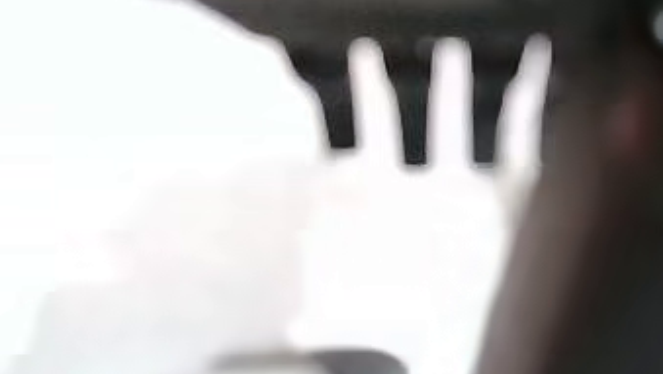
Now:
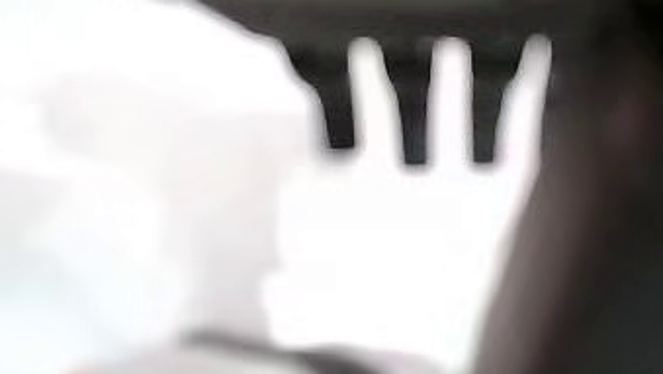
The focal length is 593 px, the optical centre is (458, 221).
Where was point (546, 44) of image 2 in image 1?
on the gripper
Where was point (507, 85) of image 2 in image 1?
on the gripper
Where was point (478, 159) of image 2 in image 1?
on the gripper
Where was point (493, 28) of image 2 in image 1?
on the gripper
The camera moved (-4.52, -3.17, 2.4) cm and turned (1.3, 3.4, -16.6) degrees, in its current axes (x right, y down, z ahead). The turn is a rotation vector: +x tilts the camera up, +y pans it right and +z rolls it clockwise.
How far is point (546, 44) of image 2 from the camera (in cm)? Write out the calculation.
In image 1: it moves with the camera, so can't triangulate
Depth ≈ 6.2 cm
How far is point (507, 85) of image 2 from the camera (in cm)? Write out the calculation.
In image 1: it moves with the camera, so can't triangulate
Depth ≈ 11.8 cm
